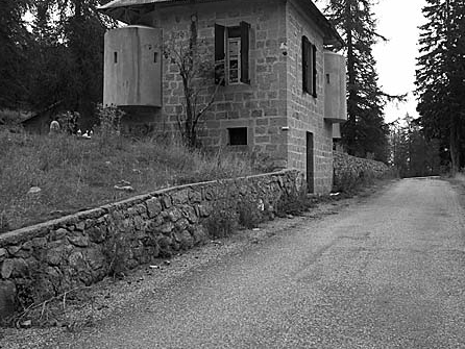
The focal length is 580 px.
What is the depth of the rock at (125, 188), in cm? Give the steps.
Edges: (113, 188), (134, 188)
Real span ~ 30.2 cm
Span in the image = 134 - 113 = 21 px
Distance = focal length * real span / span in the image = 580 * 30.2 / 21 = 834.1 cm
